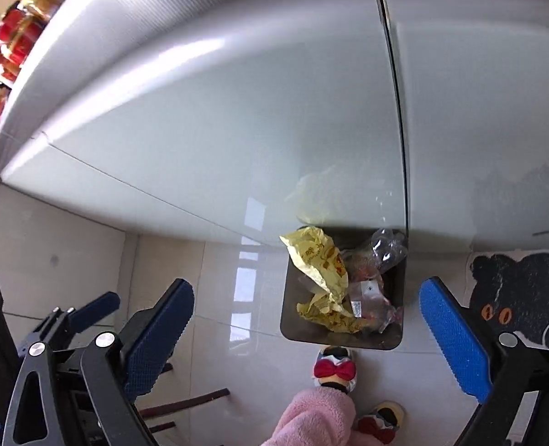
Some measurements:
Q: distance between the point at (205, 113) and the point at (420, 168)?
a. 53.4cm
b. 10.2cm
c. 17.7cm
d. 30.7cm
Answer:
c
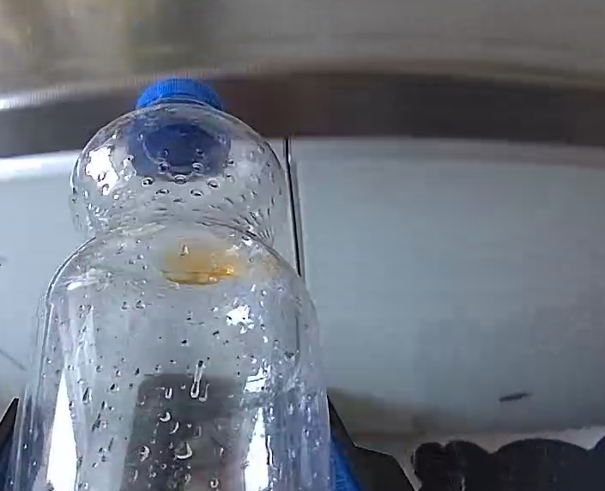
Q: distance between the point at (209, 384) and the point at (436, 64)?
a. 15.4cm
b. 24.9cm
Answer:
a
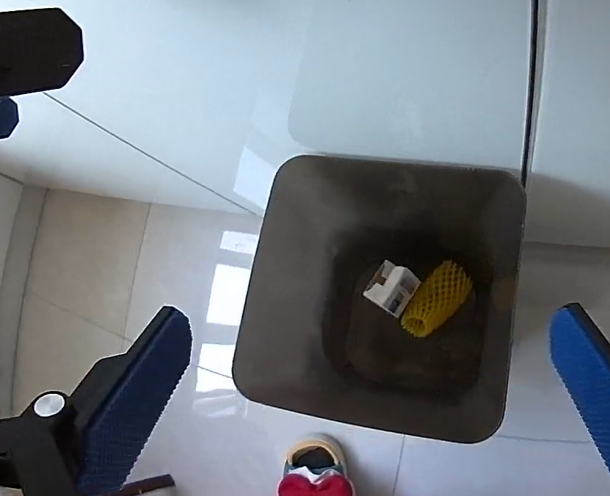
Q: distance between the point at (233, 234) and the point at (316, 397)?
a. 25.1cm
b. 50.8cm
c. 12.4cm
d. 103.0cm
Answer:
b
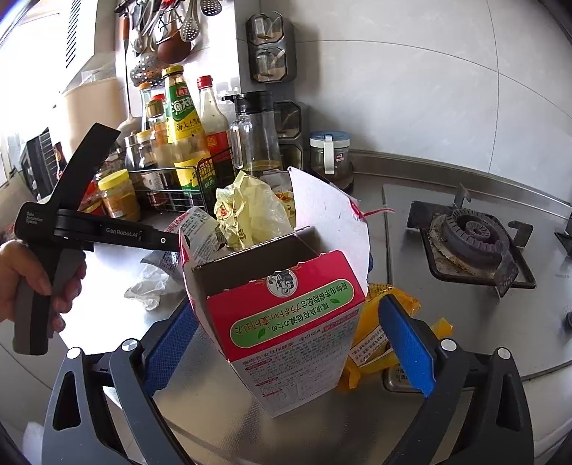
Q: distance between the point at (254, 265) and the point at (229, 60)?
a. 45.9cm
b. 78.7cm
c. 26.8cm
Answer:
a
